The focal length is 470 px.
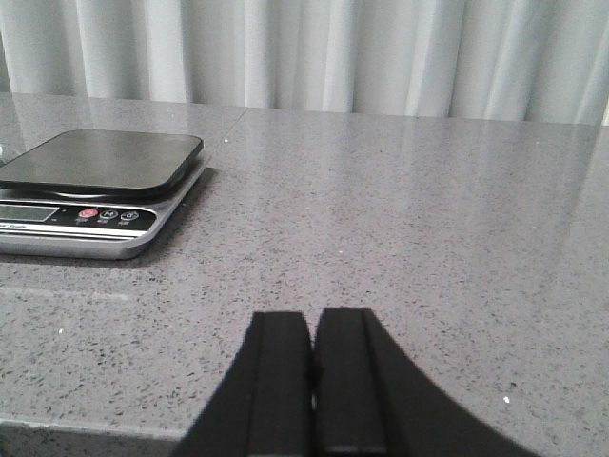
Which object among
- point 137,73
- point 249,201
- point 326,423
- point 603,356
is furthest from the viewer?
point 137,73

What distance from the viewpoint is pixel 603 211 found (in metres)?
0.44

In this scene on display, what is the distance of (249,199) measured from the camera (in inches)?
16.65

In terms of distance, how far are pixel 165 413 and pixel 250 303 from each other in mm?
87

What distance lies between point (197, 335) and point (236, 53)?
0.60 meters

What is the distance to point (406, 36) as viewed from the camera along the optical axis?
0.72m

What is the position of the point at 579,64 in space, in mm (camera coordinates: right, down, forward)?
(429, -236, 728)

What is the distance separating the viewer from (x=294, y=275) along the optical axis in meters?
0.31

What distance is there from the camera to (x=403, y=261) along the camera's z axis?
335mm

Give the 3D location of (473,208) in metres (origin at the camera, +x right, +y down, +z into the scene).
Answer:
(0.157, -0.009, 0.428)

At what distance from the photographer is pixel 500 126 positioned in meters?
0.72

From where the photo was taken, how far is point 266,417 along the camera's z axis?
74 mm

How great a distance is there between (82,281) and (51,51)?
0.64 meters

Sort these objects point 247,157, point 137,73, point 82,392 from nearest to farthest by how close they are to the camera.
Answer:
point 82,392
point 247,157
point 137,73

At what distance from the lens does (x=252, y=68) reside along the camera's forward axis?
0.75m

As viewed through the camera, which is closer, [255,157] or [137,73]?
[255,157]

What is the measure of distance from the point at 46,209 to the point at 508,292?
32.0cm

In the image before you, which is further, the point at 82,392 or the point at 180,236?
the point at 180,236

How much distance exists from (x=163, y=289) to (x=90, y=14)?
24.46 inches

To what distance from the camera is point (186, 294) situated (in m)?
0.29

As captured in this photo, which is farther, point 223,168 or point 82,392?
point 223,168

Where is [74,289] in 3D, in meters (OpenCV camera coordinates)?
(-0.138, 0.044, 0.287)

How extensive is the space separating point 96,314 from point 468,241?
26.9 cm
